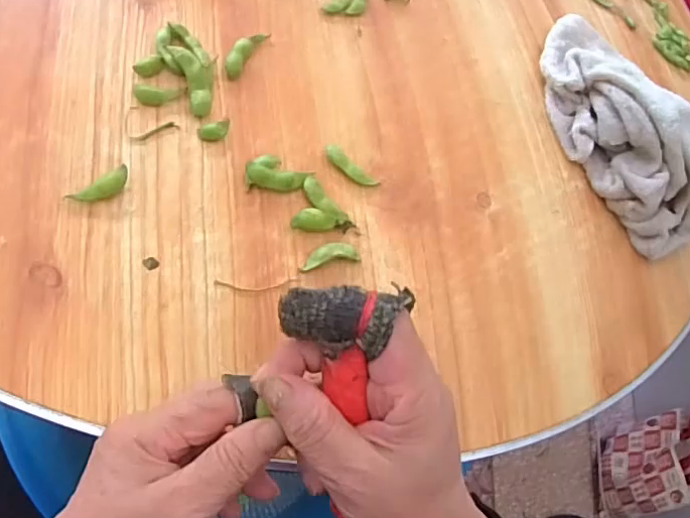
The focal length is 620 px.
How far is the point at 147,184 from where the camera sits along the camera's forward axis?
353 millimetres

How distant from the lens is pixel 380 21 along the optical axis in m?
0.481

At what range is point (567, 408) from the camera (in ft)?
1.344

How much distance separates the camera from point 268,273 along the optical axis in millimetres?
359

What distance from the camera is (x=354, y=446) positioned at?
0.240 metres

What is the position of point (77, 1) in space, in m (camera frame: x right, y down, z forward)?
(-0.178, -0.192, 0.386)

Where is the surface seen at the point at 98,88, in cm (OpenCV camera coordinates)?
(-15.2, -11.5, 36.6)

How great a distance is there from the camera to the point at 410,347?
0.241 metres

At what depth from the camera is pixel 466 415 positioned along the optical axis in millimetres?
373

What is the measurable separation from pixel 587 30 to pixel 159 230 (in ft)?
1.491

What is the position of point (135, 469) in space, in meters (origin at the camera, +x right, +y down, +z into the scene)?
(-0.084, 0.085, 0.230)

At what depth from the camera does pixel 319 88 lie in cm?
42.7

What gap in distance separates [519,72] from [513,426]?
0.983 ft

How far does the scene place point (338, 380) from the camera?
257mm
